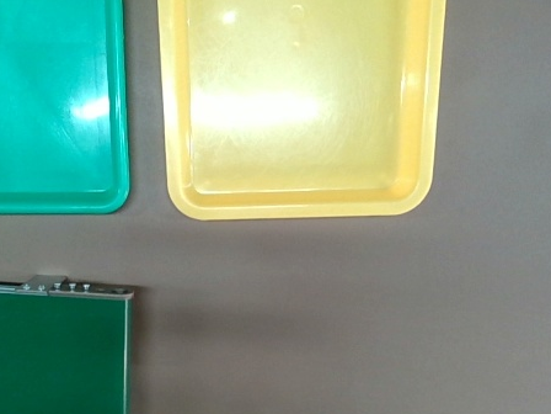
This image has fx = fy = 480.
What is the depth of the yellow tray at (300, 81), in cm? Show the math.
Physical span ≈ 26.3 cm
Opposite edges: (164, 98), (437, 98)
Span in the image = 437 - 164 = 273 px
Distance = focal length * physical span / span in the image = 480 * 26.3 / 273 = 46.2 cm
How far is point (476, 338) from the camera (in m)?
0.538
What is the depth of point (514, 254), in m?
0.515
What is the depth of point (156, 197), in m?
0.509
